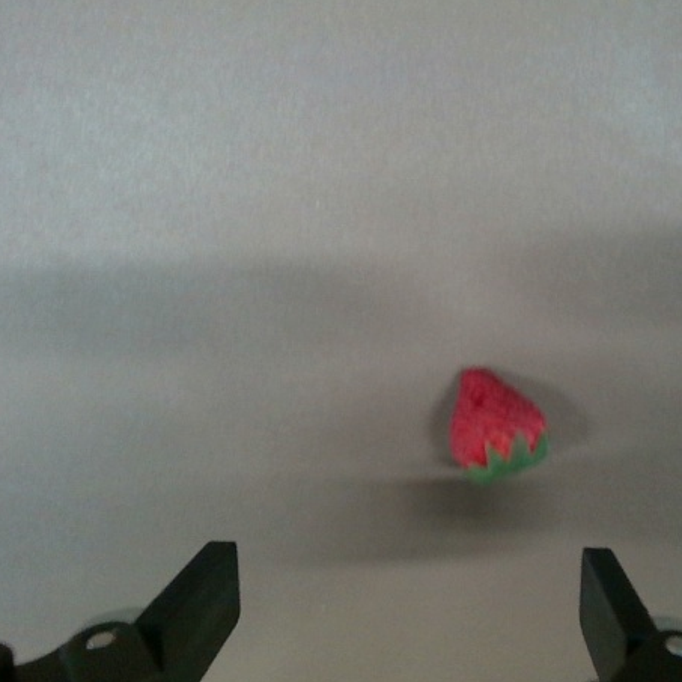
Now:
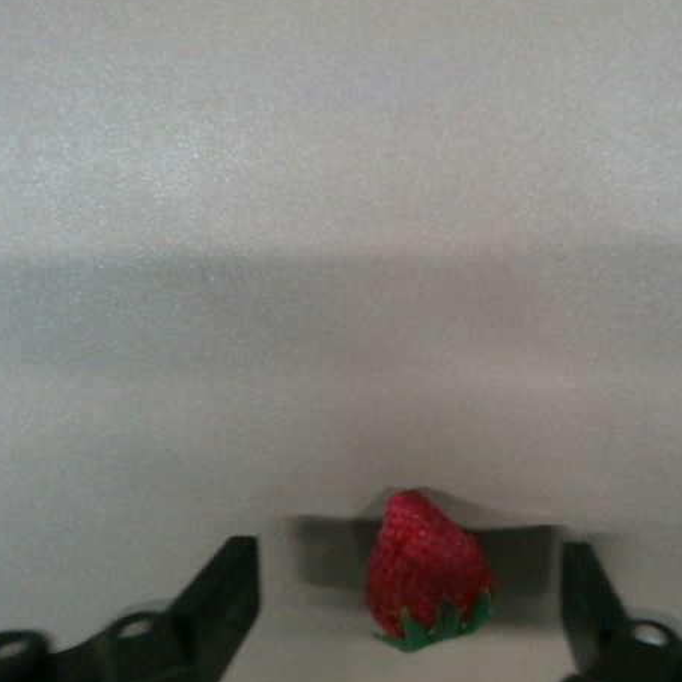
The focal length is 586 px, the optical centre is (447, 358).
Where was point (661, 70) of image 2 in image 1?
[667, 30]
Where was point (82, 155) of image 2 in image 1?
[214, 108]
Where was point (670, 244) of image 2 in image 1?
[676, 165]
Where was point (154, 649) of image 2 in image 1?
on the gripper
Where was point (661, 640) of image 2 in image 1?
on the gripper
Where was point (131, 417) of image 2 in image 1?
[252, 321]
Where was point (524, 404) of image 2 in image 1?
[566, 295]
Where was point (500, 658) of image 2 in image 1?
[549, 504]
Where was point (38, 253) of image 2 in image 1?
[177, 189]
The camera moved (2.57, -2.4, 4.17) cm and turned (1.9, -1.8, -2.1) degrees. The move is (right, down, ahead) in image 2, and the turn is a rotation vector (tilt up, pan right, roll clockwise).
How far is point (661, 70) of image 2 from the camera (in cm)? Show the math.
In image 1: (667, 30)
Lens distortion: small
Without the rotation = (667, 30) rotated by (-1.9, 1.8, 2.1) degrees = (696, 60)
Parallax in x = 696 − 661 = 35 px
Pixels from centre = 696 − 447 = 249 px
Depth = (focal length × move right − pixels from centre × move ahead) / parallax = (586 × 2.57 − 249 × 4.17) / 35 = (1506.02 − 1038.33) / 35 = 467.69 / 35 = 13.4 cm
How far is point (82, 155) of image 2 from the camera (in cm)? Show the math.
In image 1: (214, 108)
Lens distortion: small
Without the rotation = (214, 108) rotated by (-1.9, 1.8, 2.1) degrees = (247, 126)
Parallax in x = 247 − 82 = 165 px
Pixels from centre = 247 − 447 = -200 px
Depth = (focal length × move right − pixels from centre × move ahead) / parallax = (586 × 2.57 − (-200) × 4.17) / 165 = (1506.02 − (-834)) / 165 = 2340.02 / 165 = 14.2 cm
